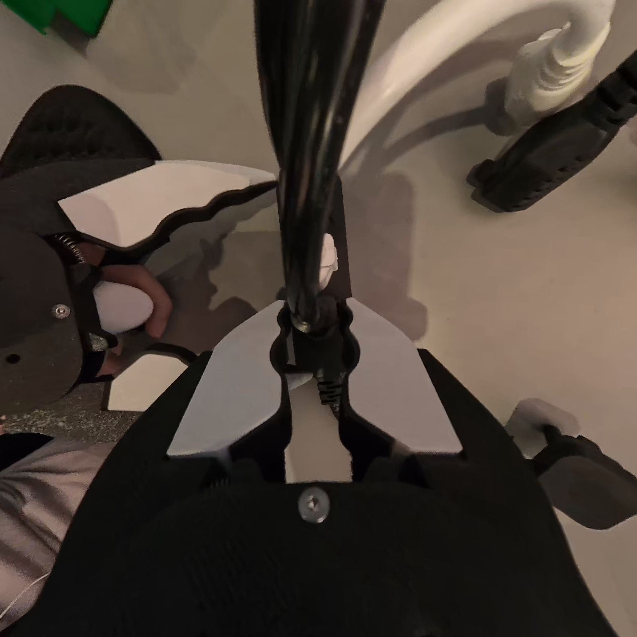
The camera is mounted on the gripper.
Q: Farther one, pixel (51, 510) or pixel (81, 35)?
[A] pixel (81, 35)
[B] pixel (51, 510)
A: [B] pixel (51, 510)
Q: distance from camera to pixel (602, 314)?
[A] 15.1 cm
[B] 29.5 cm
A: [A] 15.1 cm
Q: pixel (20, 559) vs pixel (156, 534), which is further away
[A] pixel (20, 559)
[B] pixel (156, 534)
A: [A] pixel (20, 559)
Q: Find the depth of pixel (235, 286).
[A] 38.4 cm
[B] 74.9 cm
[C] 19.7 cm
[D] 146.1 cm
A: [C] 19.7 cm
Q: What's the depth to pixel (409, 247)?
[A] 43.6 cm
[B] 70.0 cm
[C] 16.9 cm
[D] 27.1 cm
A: [C] 16.9 cm
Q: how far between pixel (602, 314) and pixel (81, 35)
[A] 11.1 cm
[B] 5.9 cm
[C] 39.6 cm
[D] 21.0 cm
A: [C] 39.6 cm
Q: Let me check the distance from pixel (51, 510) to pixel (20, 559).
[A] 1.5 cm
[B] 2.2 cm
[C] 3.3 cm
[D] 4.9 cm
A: [C] 3.3 cm
